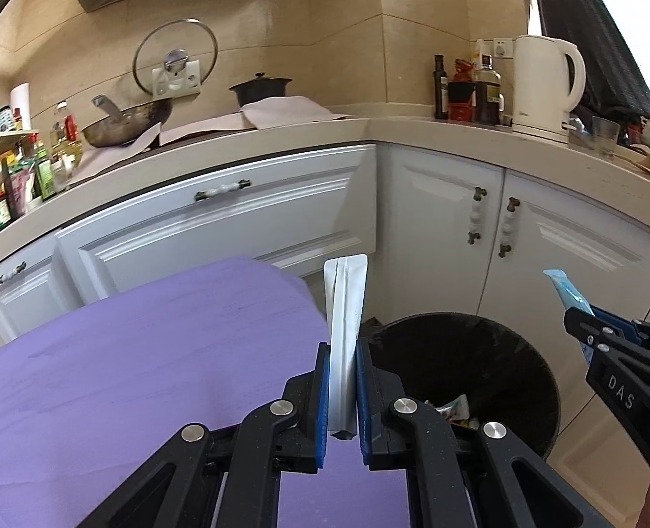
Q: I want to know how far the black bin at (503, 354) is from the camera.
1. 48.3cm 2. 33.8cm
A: 2.
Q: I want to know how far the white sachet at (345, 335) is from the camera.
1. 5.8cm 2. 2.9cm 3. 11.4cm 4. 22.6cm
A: 3.
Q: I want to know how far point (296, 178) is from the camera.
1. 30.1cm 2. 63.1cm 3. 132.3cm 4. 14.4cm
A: 2.
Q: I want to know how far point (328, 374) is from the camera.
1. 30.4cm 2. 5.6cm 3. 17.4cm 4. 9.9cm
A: 4.
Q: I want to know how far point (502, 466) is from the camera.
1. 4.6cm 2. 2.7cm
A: 1.
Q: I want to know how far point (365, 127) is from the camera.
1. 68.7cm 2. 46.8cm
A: 1.
